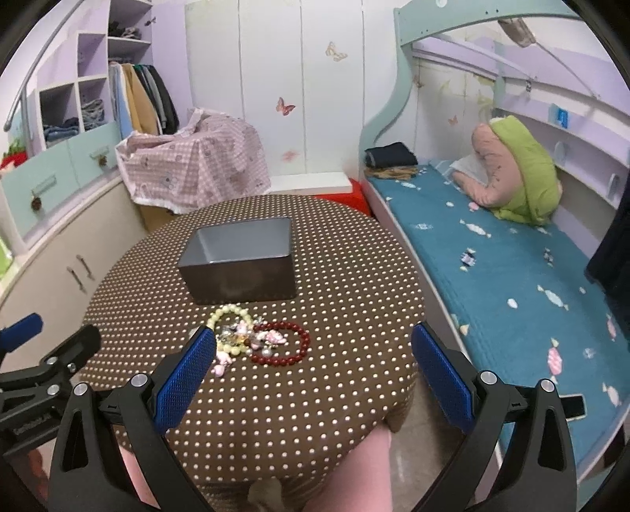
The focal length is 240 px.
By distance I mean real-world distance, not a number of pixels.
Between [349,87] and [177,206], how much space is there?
1.294m

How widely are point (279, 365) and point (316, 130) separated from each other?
1616 mm

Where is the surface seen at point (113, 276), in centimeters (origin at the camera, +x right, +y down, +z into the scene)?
(-39.5, 2.9, 36.8)

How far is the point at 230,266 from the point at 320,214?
0.266m

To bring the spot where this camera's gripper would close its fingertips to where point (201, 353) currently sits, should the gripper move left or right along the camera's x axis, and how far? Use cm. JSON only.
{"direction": "left", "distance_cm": 4.8}

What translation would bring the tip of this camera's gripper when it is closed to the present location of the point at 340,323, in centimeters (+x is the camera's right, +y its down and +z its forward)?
(3.3, 3.5, 14.6)

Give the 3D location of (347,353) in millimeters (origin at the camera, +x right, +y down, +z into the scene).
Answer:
(39, 97, 243)

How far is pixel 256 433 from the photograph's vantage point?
0.179 m

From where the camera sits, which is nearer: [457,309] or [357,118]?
[457,309]

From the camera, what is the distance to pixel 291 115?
1.424 meters

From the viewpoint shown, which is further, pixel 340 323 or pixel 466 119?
pixel 466 119

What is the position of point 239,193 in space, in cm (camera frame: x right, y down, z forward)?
(-38.1, -36.4, 123.6)

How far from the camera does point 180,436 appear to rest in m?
0.166

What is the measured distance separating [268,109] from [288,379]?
64.69 inches

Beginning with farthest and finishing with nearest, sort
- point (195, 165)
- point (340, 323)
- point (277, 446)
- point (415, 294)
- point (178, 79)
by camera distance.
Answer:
point (178, 79) > point (195, 165) > point (415, 294) > point (340, 323) > point (277, 446)

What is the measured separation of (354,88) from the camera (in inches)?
51.25

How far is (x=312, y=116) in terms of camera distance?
4.709 ft

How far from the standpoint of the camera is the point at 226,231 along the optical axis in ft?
1.062

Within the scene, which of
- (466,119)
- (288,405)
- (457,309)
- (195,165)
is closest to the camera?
(288,405)

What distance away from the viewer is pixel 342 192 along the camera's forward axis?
4.750 ft

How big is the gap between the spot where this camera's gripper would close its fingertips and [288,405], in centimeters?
12.4

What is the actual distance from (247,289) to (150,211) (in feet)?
3.459

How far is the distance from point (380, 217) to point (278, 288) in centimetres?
113.4

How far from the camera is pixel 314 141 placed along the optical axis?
60.96 inches

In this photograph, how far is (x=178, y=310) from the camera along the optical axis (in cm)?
30.1

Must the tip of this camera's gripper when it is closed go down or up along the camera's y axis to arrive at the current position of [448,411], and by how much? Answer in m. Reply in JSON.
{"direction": "down", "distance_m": 0.018}
